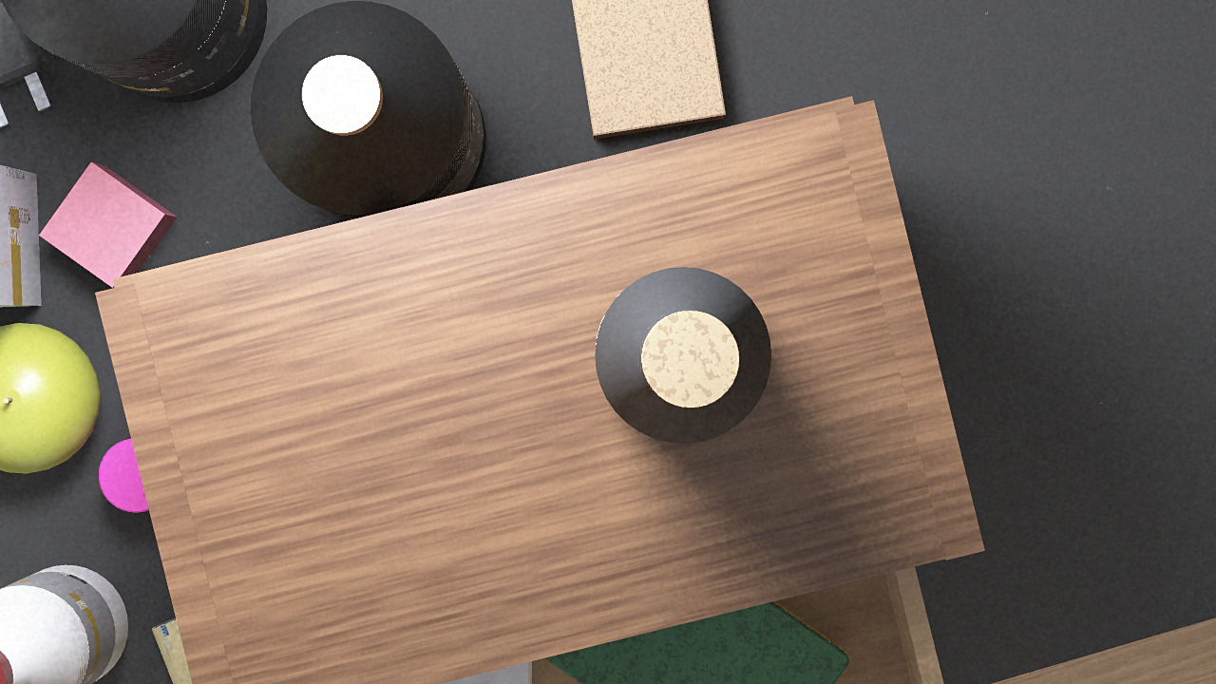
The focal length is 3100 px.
Let me know the depth of the block at (107, 224).
Answer:
1.47 meters
Tell me how far into the scene pixel (28, 370) sits, measured from the camera.
Answer:
1.45 meters
depth of the bottle at (683, 354)
Answer:
0.96 meters
